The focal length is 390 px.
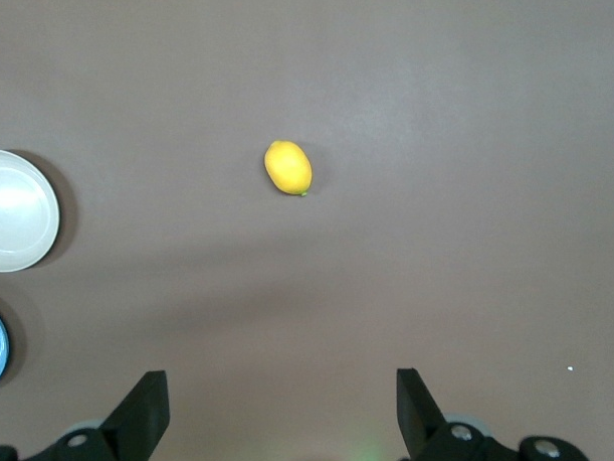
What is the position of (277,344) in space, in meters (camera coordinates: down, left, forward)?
(0.198, 0.051, 0.673)

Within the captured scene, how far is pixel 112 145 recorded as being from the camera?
63.1 cm

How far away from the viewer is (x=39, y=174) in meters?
0.62

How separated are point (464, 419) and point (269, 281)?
0.43 meters

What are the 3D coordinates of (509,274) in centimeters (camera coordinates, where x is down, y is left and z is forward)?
(7.4, -34.1, 64.8)

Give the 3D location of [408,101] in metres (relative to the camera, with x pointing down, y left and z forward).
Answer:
(-0.204, -0.160, 0.612)

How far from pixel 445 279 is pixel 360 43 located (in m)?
0.40

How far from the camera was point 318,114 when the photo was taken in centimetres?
61.8

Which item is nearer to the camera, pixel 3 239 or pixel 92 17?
pixel 92 17

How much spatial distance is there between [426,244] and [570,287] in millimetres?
258

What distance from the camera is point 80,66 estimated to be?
0.61 metres

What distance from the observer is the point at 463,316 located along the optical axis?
0.66 meters

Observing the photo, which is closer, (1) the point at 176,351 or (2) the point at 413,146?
(2) the point at 413,146

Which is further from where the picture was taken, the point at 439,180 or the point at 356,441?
the point at 356,441

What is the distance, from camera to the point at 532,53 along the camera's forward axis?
23.57 inches

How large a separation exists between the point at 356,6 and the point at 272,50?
0.14 metres

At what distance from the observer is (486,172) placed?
2.051 feet

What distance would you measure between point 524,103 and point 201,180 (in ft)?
1.74

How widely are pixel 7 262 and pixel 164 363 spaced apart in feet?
1.02

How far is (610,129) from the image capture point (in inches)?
24.10

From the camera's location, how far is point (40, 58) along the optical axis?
2.016 ft
